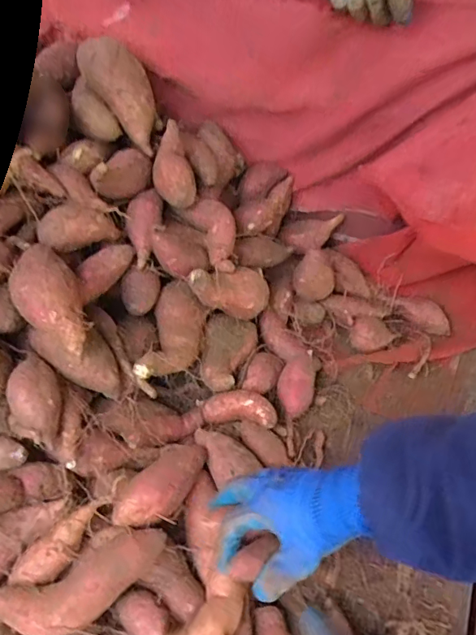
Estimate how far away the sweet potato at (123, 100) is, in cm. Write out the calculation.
Edge pixels: (76, 54), (152, 152)
True size ≈ 16.4 cm
Apparent size = √((152 - 76)² + (152 - 54)²) = 124 px
Focal length ≈ 480 px
Depth = focal length × true size / apparent size = 480 × 16.4 / 124 = 63.5 cm
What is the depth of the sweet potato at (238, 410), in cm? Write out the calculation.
Edge pixels: (200, 406), (276, 412)
True size ≈ 9.6 cm
Apparent size = √((276 - 200)² + (412 - 406)²) = 76 px
Depth = focal length × true size / apparent size = 480 × 9.6 / 76 = 60.6 cm
